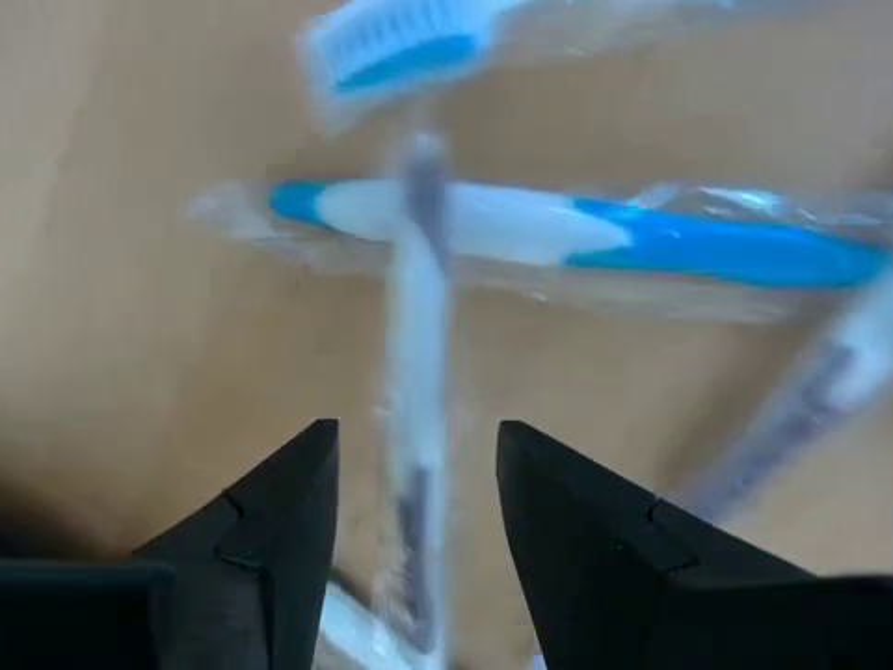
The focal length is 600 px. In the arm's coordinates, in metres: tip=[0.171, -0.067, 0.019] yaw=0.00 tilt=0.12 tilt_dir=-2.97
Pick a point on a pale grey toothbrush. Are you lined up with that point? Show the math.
Pale grey toothbrush: at (408, 464)
Where the gripper would land: (420, 392)
Offset right in the picture ~ -0.002 m
Offset up in the picture ~ -0.016 m
Picture right, in the arm's axes = (cos(yaw), sin(yaw)) = (cos(0.00), sin(0.00)) = (1.000, 0.000)
Picture up, in the arm's axes = (-sin(yaw), cos(yaw)) = (0.000, 1.000)
Move = offset right * picture right + offset up * picture up = -0.002 * (1.000, 0.000) + (-0.016) * (0.000, 1.000) = (-0.002, -0.016) m
Target = tip + move = (0.171, -0.067) + (-0.002, -0.016) = (0.169, -0.083) m
Distance to move = sqrt((-0.002)**2 + (-0.016)**2) = 0.016 m
Lined up (within 0.02 m)? 0.016 < 0.02, so yes
